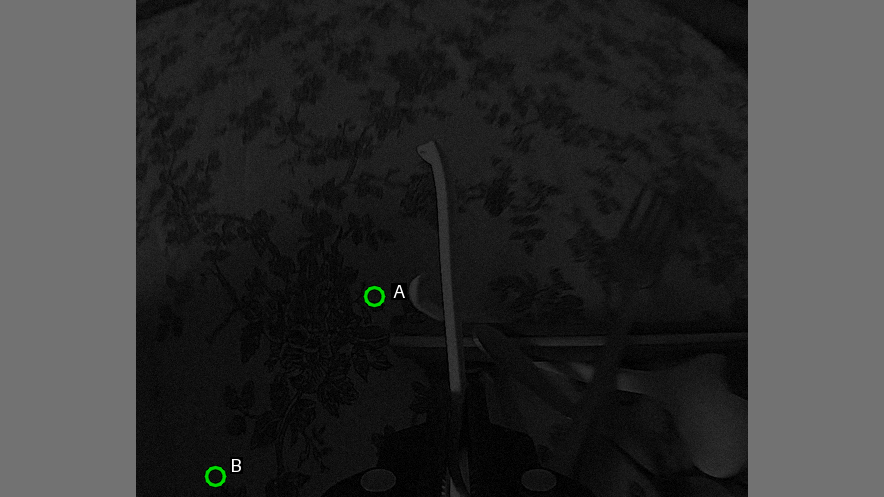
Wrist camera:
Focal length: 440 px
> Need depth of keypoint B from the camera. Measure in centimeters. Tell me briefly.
13.6 centimeters or so.
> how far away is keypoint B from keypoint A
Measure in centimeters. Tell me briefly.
The distance is about 10.2 centimeters.
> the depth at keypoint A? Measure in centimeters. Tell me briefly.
The depth is 18.6 centimeters.
